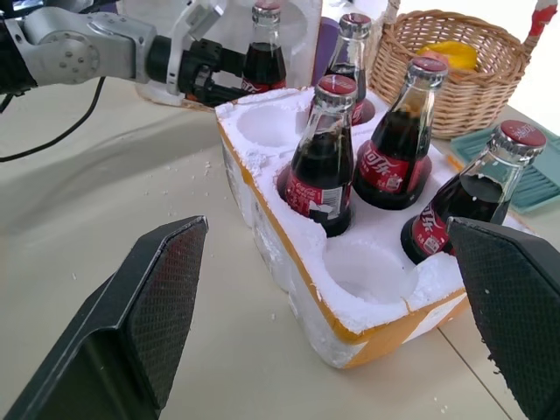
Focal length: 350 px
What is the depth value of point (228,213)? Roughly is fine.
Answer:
That's 387 mm.
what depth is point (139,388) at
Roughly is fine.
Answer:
It's about 64 mm away.
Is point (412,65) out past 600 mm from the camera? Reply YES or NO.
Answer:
NO
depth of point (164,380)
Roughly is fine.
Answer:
It's 70 mm away.
